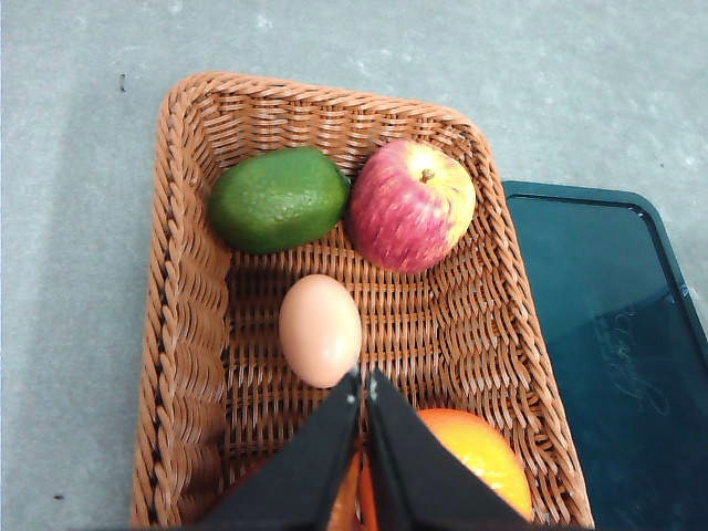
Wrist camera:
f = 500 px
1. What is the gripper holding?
The gripper does not appear to be holding anything.
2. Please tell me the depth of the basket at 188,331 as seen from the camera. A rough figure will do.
The camera sees the basket at 188,331 at a depth of 231 mm.
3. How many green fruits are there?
There is one green fruit.
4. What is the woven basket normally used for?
It is normally used for holding or carrying things such as food.
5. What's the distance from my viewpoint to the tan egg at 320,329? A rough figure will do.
From the lens, the tan egg at 320,329 is about 253 mm away.
